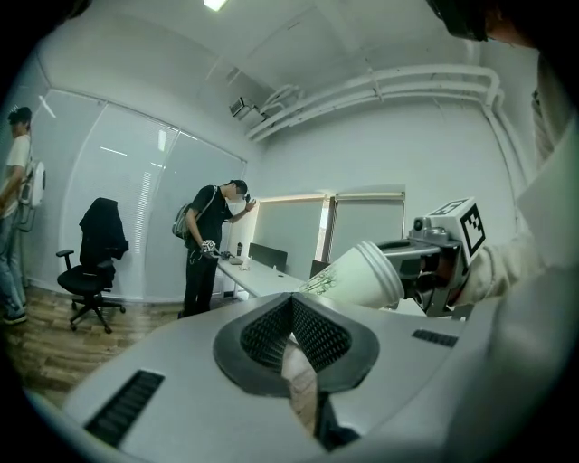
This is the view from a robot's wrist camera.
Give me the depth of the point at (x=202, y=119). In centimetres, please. The distance between the camera and the point at (x=202, y=119) comes out to 154 centimetres.
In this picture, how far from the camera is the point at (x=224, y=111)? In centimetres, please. The point at (x=224, y=111) lies at roughly 177 centimetres from the camera.
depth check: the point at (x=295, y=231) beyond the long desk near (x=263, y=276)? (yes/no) yes
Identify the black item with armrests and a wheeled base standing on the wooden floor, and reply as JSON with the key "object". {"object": "office chair"}
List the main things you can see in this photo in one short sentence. A paper cup, grippers, desks, a black office chair, monitors, window blinds, pipes and people with backpacks are in view.
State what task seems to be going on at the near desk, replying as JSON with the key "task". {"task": "handling a paper cup with hand-held grippers"}
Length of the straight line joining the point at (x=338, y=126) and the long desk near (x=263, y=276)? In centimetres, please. The real-world distance between the point at (x=338, y=126) and the long desk near (x=263, y=276) is approximately 206 centimetres.
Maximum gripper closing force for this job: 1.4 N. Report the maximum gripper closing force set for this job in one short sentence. The maximum gripper closing force is 1.4 N.
